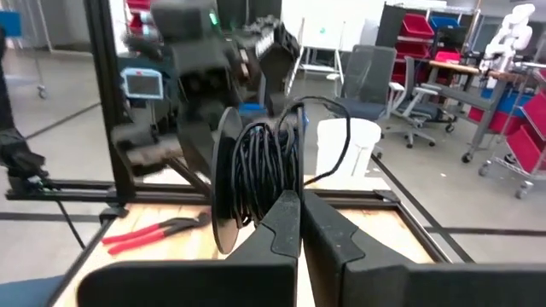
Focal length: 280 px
Q1. How much distance lies between the small dark round spool seen at (255, 166) and point (390, 55), point to point?
A: 9.594 metres B: 6.607 metres C: 4.550 metres D: 3.133 metres
A1. D

Q2. Point (395, 152): less than 2 metres from camera?
A: No B: Yes
A2. A

Q3. The small dark round spool seen at (255, 166) closer than 0.2 metres to the lens?
A: No B: Yes
A3. B

Q4. How far back from the lens is point (81, 188)?
A: 1.441 metres B: 0.366 metres C: 0.726 metres
A4. C

Q5. Answer this for the image: point (390, 273) closer to the camera than point (304, 213)?
A: Yes B: No
A5. A

Q6. Tell me the distance between the camera and point (198, 164).
A: 0.334 metres B: 0.159 metres C: 0.110 metres D: 0.230 metres
A6. D

